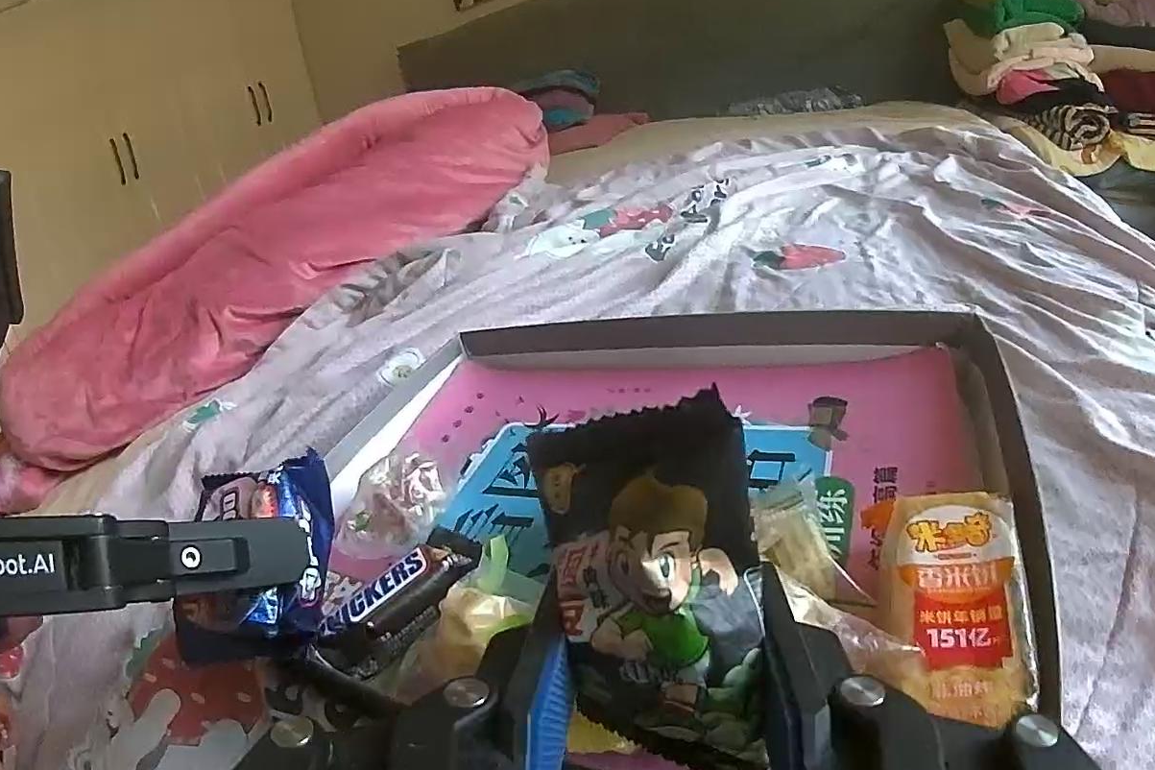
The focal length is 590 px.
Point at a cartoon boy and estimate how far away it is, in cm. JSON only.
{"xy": [660, 564], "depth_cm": 9.1}
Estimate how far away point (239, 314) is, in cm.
57.0
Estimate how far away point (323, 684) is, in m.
0.164
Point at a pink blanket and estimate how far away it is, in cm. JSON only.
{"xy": [184, 317], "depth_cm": 54.0}
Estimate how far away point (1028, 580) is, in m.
0.136
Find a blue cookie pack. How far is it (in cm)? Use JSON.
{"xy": [265, 620], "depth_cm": 12.9}
